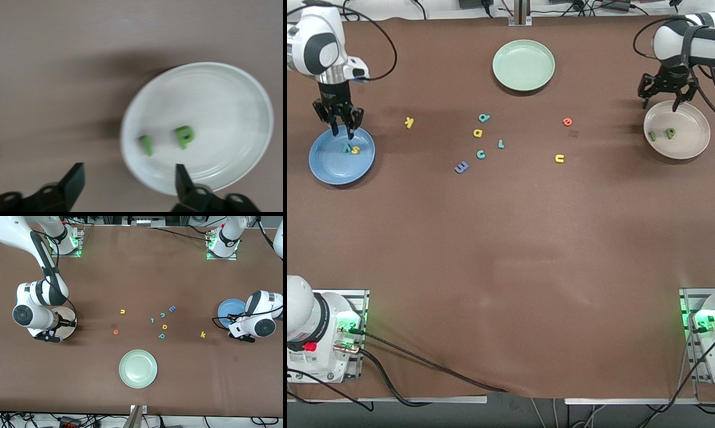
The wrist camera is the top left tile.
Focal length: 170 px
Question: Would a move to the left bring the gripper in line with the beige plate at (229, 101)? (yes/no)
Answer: no

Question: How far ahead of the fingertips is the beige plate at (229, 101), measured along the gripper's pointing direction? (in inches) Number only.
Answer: 2.8

